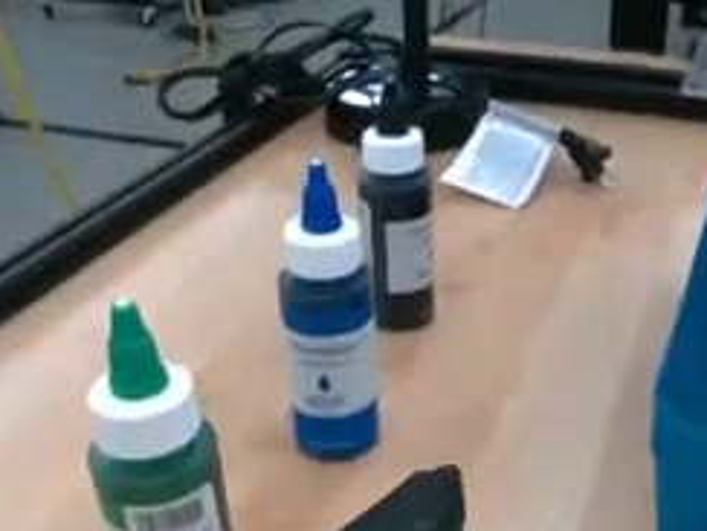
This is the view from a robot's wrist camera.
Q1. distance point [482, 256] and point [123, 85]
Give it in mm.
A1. 2721 mm

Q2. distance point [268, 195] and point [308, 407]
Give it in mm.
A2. 271 mm

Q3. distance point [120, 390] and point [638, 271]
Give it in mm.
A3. 342 mm

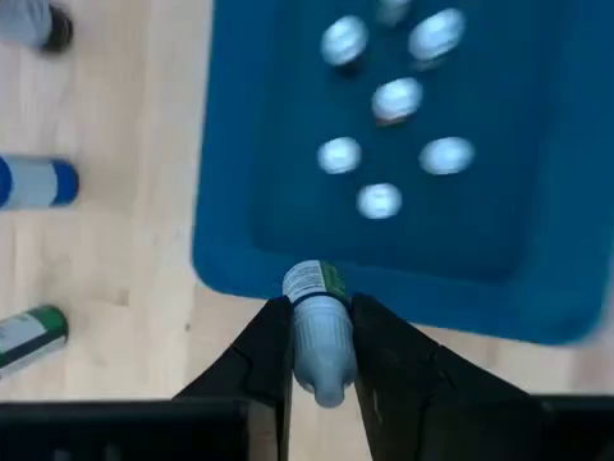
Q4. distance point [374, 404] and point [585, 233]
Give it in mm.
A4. 173 mm

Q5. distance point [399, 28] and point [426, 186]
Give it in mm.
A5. 93 mm

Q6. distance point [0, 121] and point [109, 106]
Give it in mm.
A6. 88 mm

